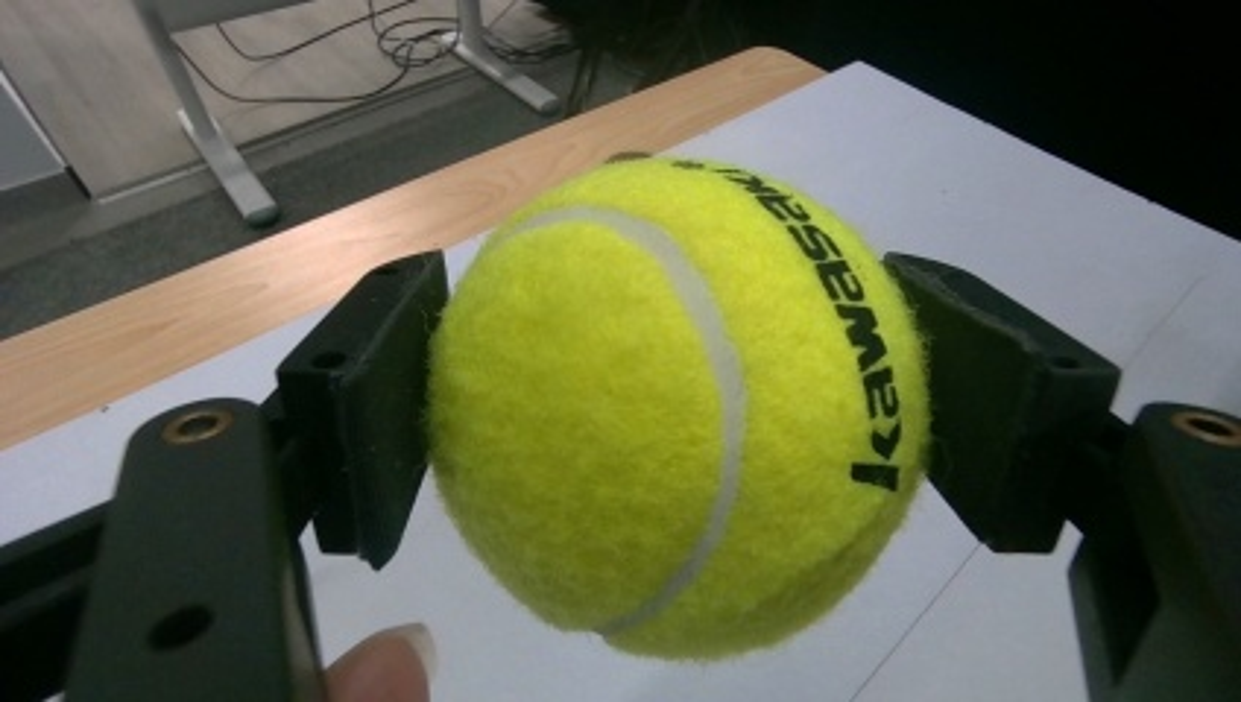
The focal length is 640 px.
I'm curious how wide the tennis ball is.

6.8 centimetres.

